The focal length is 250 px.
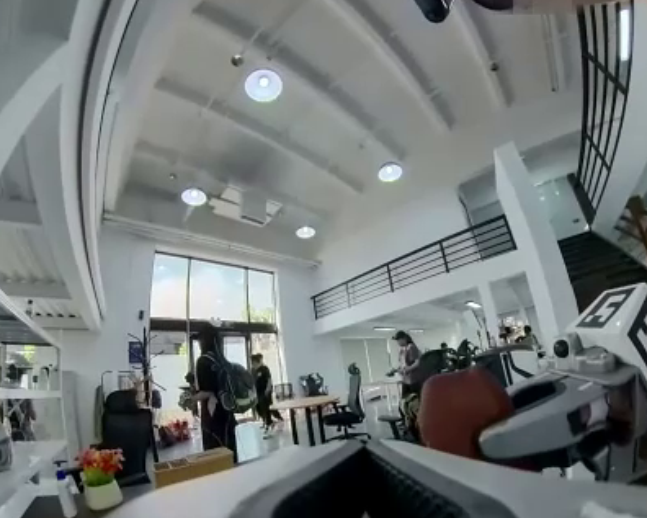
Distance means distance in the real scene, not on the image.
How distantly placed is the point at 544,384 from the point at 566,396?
4.3 cm

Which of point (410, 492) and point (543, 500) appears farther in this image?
point (410, 492)

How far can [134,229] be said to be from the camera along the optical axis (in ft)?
18.12

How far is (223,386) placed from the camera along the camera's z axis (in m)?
1.74

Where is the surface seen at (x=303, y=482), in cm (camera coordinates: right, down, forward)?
(-0.9, 7.1, 5.9)

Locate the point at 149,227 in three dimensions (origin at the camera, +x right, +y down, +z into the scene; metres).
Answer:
(-4.223, -0.903, 5.620)

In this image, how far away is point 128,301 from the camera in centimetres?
496.0

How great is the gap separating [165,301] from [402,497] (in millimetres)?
6960

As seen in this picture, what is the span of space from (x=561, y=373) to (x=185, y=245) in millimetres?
7420

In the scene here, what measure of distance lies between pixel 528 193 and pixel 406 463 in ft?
4.48

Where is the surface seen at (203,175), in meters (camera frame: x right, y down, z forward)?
(-2.807, -2.015, 5.693)

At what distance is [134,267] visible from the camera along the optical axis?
17.585 ft

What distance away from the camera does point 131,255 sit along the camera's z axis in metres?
5.40

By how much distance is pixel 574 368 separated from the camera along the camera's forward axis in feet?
0.40

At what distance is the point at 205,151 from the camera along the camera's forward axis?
5.22 metres

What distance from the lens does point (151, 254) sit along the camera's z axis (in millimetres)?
5797

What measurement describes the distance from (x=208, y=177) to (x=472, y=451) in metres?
6.66

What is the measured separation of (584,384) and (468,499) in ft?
0.52

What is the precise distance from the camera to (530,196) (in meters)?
0.95
